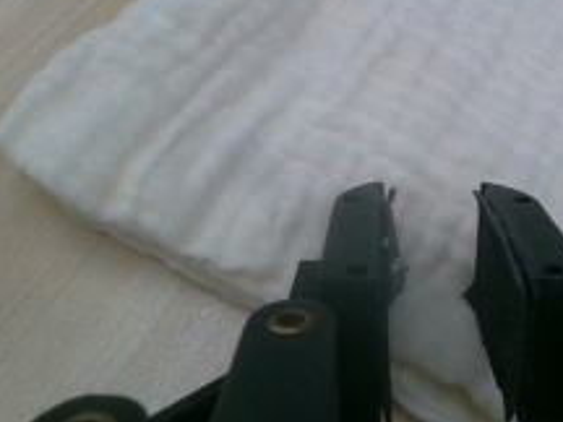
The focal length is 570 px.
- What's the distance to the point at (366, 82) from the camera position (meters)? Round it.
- 0.14 meters
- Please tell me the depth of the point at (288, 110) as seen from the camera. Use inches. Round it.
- 5 inches
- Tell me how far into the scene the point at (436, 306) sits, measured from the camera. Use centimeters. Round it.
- 9 centimeters
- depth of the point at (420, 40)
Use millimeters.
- 141 millimeters
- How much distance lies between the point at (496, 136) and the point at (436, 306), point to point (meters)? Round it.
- 0.06 meters
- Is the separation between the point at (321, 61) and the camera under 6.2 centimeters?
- no
